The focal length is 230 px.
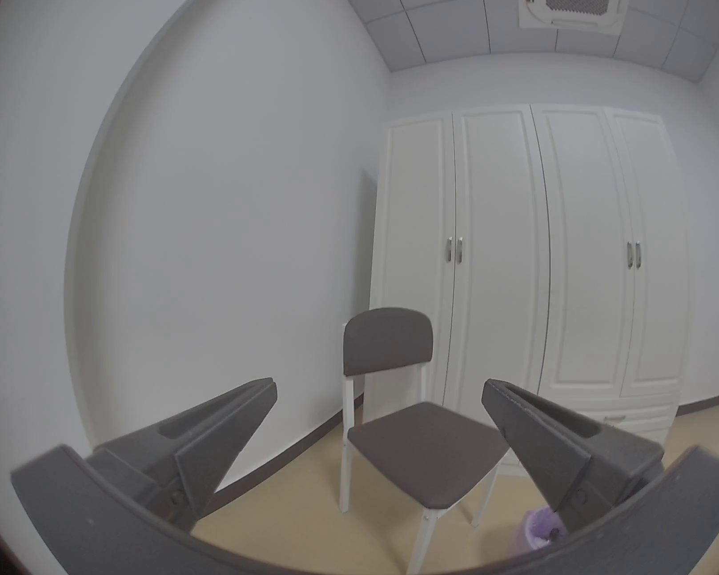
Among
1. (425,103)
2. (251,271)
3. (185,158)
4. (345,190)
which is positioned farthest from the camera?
(425,103)

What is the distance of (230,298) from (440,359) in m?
0.86

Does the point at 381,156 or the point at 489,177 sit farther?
the point at 381,156

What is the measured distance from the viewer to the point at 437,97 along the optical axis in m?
1.45

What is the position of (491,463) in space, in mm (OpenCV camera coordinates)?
(325, 460, 453)

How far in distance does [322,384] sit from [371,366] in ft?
2.00

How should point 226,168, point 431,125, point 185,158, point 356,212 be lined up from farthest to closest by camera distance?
1. point 356,212
2. point 431,125
3. point 226,168
4. point 185,158

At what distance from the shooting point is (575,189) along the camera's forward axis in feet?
2.18

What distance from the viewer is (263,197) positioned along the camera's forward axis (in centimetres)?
79.0

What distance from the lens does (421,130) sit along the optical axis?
996mm

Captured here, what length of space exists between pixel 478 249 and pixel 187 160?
1.09m

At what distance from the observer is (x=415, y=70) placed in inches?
60.86

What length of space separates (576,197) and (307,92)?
1312mm

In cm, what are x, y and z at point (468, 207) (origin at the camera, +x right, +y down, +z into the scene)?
(47.2, -34.3, 89.8)

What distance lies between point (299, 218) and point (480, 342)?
3.068ft

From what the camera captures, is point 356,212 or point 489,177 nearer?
point 489,177

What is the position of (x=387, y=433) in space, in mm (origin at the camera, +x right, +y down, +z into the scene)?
(77, 436, 620)

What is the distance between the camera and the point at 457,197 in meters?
0.92

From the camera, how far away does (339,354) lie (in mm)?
1285

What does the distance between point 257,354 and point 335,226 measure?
0.74 metres

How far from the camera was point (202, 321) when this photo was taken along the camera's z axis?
632 millimetres

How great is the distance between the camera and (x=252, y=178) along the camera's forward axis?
73.8cm

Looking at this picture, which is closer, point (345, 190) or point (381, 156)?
point (381, 156)
